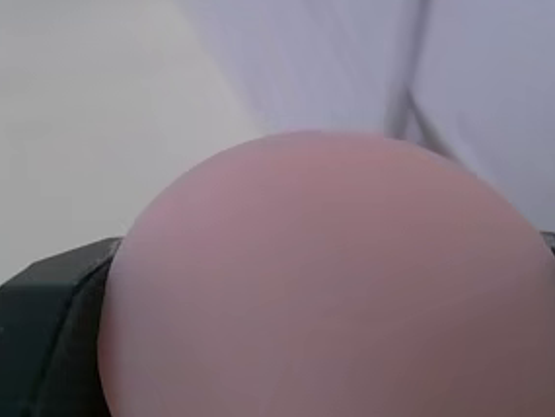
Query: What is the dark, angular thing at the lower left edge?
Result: Part of the gripper
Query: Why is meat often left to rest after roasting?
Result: Resting helps the meat hold on to its juices when it is cut.
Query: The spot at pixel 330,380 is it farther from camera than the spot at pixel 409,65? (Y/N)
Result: N
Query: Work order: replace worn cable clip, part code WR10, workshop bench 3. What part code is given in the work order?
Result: WR10
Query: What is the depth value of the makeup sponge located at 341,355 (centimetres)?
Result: 7.8
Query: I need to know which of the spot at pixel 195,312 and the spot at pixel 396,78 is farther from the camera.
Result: spot at pixel 396,78
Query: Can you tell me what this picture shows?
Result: A smooth, rounded pink object fills the lower part of the view, with pale, blurry surfaces behind it.
